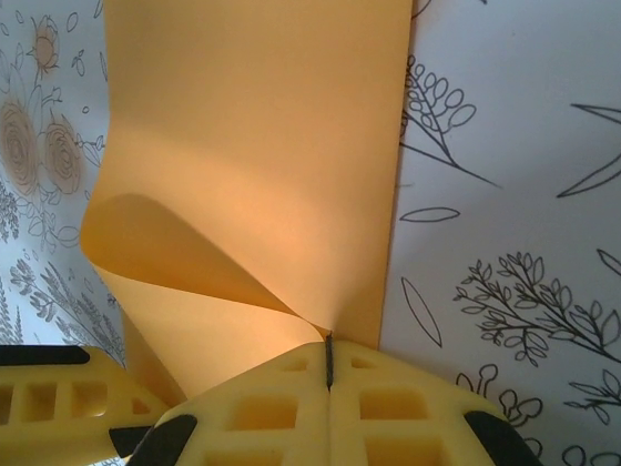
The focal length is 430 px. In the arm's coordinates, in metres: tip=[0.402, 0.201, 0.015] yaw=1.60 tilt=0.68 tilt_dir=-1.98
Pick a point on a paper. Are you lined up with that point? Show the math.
Paper: pixel (255, 111)
Going straight down, the gripper lands at: (336, 359)
Gap right in the picture ≈ -0.018 m
Gap up in the picture ≈ 0.055 m
Picture right, in the arm's axes = (cos(yaw), sin(yaw)) = (cos(1.60), sin(1.60)) = (-0.029, 1.000)
Picture up, in the arm's axes = (-sin(yaw), cos(yaw)) = (-1.000, -0.029)
Move = gap right × picture right + gap up × picture up = -0.018 × (-0.029, 1.000) + 0.055 × (-1.000, -0.029) = (-0.054, -0.020) m
Goal = tip + move = (0.402, 0.201) + (-0.054, -0.020) = (0.348, 0.181) m
Length of the move = √((-0.054)² + (-0.020)²) = 0.058 m
Lined up (within 0.02 m)? 0.058 ≥ 0.02, so no
